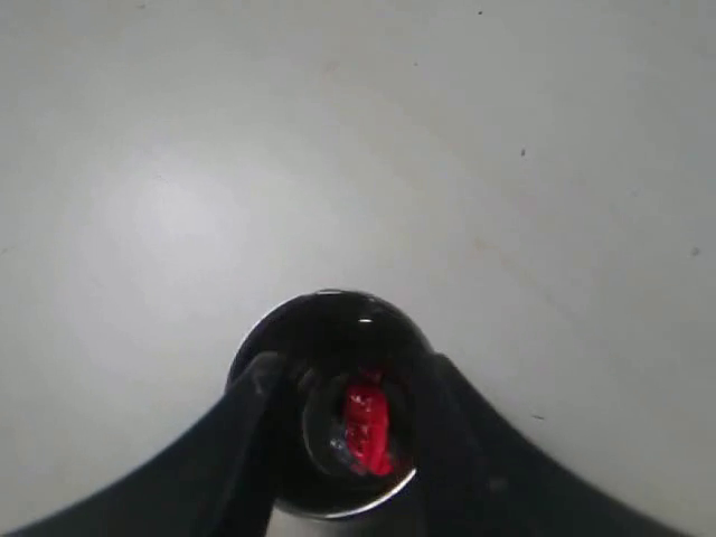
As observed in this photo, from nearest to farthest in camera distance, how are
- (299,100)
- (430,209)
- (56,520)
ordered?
1. (56,520)
2. (430,209)
3. (299,100)

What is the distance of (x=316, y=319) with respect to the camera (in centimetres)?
17.8

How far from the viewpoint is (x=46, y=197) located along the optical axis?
0.298m

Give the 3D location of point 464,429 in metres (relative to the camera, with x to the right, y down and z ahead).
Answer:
(0.017, 0.028, 0.086)

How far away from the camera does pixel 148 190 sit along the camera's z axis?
29.1 centimetres

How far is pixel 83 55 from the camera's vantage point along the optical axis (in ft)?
1.124

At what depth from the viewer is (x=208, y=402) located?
23.8 cm

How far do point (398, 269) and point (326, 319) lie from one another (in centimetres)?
8.1

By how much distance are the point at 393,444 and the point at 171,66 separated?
0.851 feet

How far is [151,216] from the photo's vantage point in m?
0.284

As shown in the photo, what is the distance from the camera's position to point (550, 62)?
0.950ft

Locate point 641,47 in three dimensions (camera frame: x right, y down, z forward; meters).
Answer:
(0.146, -0.102, 0.285)

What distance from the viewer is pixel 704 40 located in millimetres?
280

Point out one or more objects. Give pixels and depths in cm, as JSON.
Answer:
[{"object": "cup", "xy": [329, 324], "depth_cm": 18.0}]

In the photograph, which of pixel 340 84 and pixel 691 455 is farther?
pixel 340 84

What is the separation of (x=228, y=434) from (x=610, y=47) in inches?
11.26

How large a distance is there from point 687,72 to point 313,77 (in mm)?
190

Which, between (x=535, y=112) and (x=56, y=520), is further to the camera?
(x=535, y=112)
